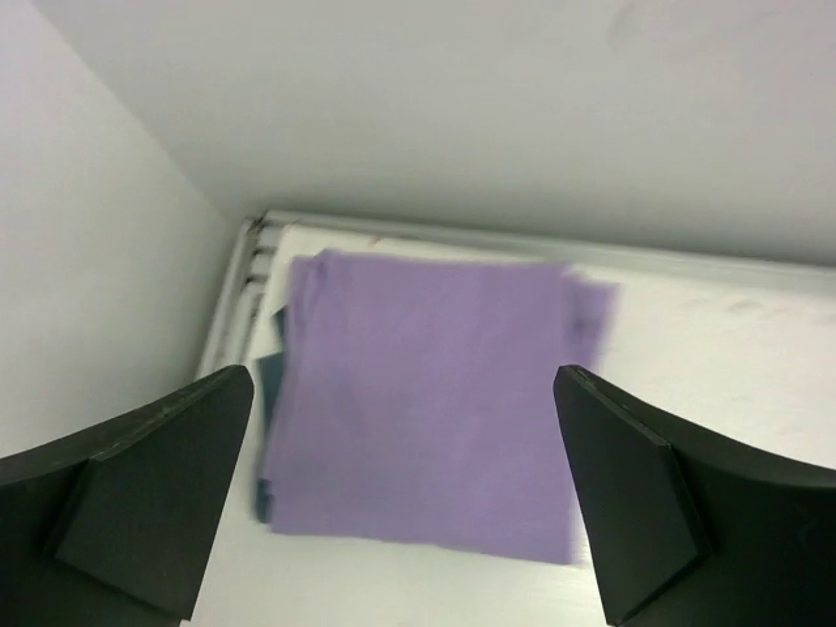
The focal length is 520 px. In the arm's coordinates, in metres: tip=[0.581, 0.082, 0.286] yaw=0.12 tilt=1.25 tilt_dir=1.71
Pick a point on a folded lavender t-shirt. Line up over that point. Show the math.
Folded lavender t-shirt: pixel (431, 418)
Spot straight below the gripper: (431, 455)
Offset right in the image ≈ 0.000 m
Offset up in the image ≈ 0.026 m
Image right, in the arm's axes = (cos(yaw), sin(yaw)) = (cos(0.12), sin(0.12)) = (0.993, 0.120)
Image up, in the arm's axes = (-sin(yaw), cos(yaw)) = (-0.120, 0.993)
Move = offset right * image right + offset up * image up = 0.000 * (0.993, 0.120) + 0.026 * (-0.120, 0.993) = (-0.003, 0.026) m
New position = tip + move = (0.581, 0.082) + (-0.003, 0.026) = (0.578, 0.108) m
Distance to move = sqrt((-0.003)^2 + 0.026^2) = 0.026 m
Lined up to begin with (within 0.02 m)? 0.026 >= 0.02, so no
